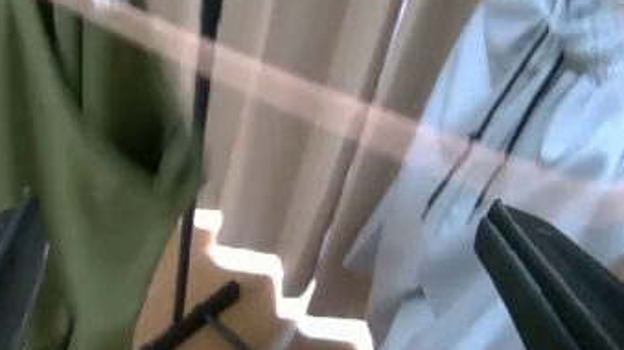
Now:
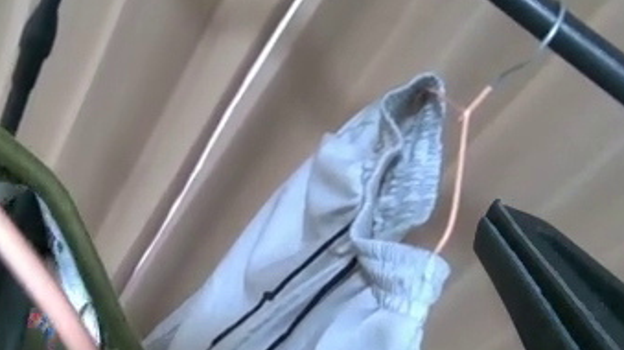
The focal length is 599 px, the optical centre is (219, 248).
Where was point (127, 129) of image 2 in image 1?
[309, 54]
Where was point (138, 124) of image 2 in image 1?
[318, 45]
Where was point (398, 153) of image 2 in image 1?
out of view
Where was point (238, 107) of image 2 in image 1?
out of view
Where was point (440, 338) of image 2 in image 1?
out of view
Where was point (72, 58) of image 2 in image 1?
[246, 2]
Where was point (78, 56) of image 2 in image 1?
out of view
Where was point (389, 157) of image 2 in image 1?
out of view
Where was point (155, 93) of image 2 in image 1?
[328, 9]
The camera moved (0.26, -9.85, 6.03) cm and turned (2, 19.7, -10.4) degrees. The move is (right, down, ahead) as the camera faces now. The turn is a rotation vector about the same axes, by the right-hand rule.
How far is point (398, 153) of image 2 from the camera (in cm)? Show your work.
Match in image 1: out of view, so can't triangulate
Estimated depth ≈ 48.7 cm
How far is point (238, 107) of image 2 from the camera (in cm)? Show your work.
Match in image 1: out of view, so can't triangulate
Estimated depth ≈ 82.4 cm
